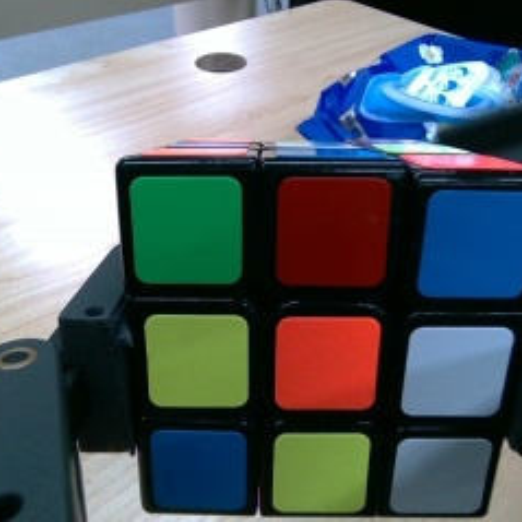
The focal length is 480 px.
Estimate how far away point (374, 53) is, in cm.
47.4
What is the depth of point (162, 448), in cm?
8.0
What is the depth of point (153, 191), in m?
0.070
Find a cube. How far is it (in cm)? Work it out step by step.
Location: (328, 335)
Endpoints: (276, 363), (376, 363)
Size in pixels = 376 − 276 = 100 px
Physical size ≈ 1.6 cm
Depth = focal length × physical size / size in pixels = 480 × 1.6 / 100 = 7.7 cm
